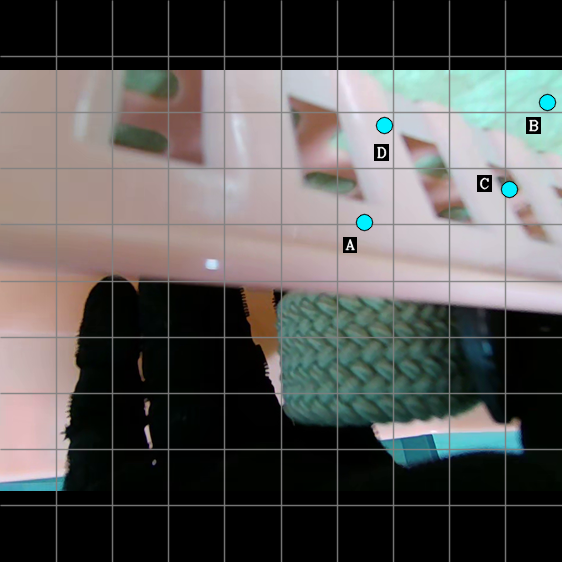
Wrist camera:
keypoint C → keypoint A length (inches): 2.1
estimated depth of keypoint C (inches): 3.1
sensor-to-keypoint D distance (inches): 2.5
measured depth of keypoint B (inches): 3.3
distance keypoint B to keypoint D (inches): 2.1
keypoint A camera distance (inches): 1.9
